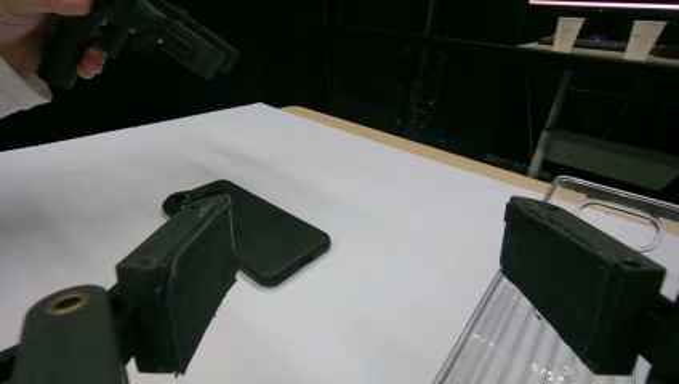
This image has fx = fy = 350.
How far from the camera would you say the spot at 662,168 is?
132.1 centimetres
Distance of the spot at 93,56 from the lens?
28.2 centimetres
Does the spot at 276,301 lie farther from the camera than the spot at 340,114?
no
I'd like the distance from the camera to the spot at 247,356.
21.1 centimetres
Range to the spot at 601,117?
165.9 centimetres
